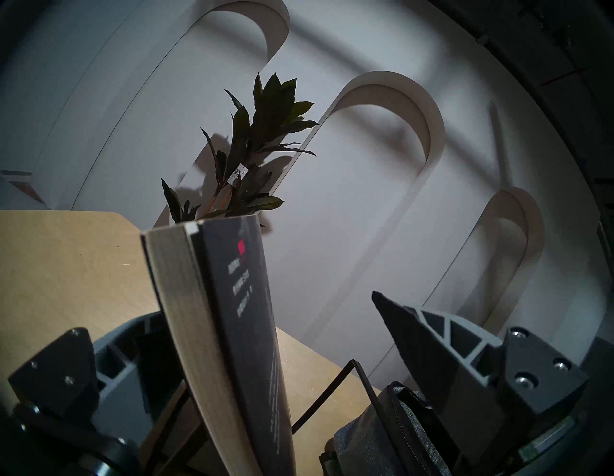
Compute the depth of the surface at <508, 169> in camera coordinates. Measure in metres. Format: JSON
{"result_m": 1.51}
Can you tell how far the surface at <356, 407> is from the camera? Measure in metres. Format: JSON
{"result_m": 0.39}
Please estimate how far the surface at <220, 125> lies from the surface at <270, 240>. Measure in metres. Format: JSON
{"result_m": 0.82}
camera distance: the surface at <220, 125> less than the surface at <270, 240>? Format: JSON
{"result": true}
Estimate the distance that separates the surface at <356, 407> and the surface at <344, 103>. Measure in metres. Format: JSON
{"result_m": 1.77}
How far is the surface at <185, 179> from where the picture was taken? Measure in metres. Format: JSON
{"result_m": 1.40}
What is the depth value of the surface at <344, 103>? Measure in metres. Format: JSON
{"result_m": 1.60}
Tell me if the surface at <142, 41> is nearer to the camera than 3m. Format: JSON
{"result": true}
